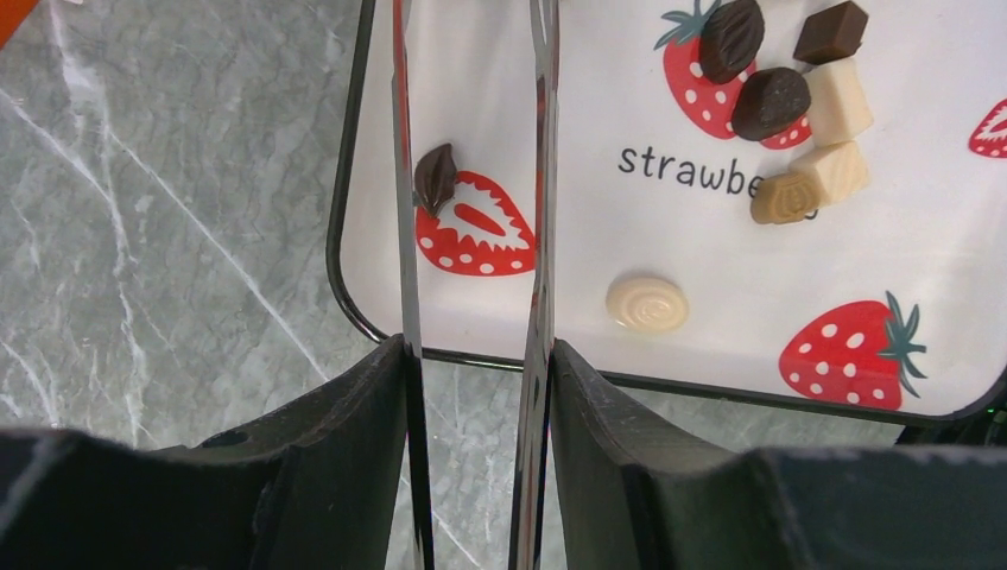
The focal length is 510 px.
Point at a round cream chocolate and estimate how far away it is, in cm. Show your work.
Position in the image: (645, 302)
Edge pixels: (607, 305), (688, 305)
Size in the image = 688 - 607 = 81 px
Physical size ~ 3.9 cm
Distance = focal length * physical size / size in the image = 510 * 3.9 / 81 = 24.6 cm
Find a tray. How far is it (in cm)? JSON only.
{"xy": [911, 240], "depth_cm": 26.4}
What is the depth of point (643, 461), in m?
0.062
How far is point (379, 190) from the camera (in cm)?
22.5
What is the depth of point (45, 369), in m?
0.223
